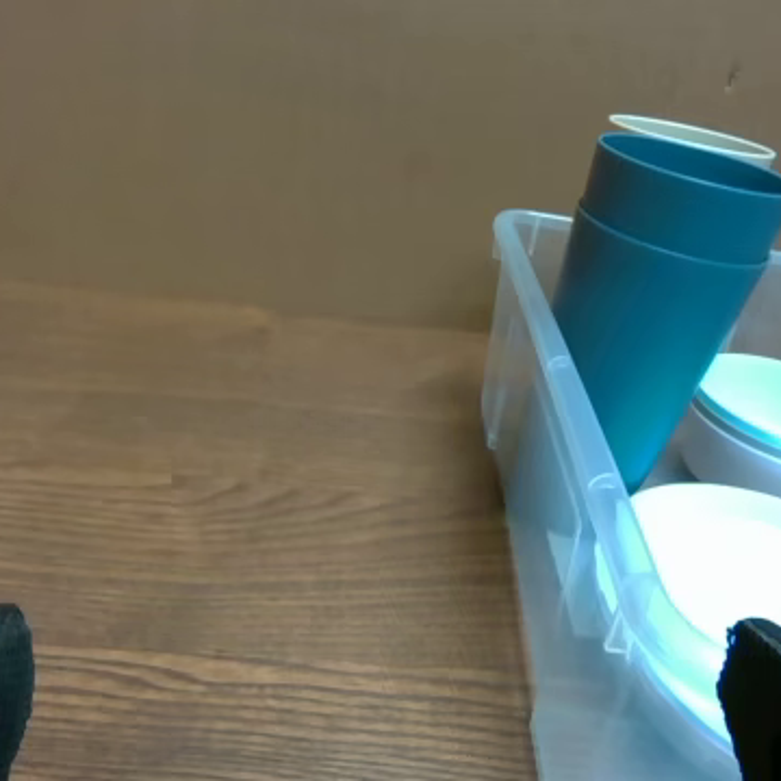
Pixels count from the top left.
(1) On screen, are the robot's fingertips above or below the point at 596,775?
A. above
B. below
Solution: A
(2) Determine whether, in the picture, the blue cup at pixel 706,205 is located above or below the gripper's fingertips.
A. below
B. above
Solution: B
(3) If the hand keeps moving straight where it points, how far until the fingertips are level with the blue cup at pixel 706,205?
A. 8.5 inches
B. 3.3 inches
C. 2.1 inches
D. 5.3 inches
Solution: A
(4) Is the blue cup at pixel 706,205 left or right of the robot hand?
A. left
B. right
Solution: B
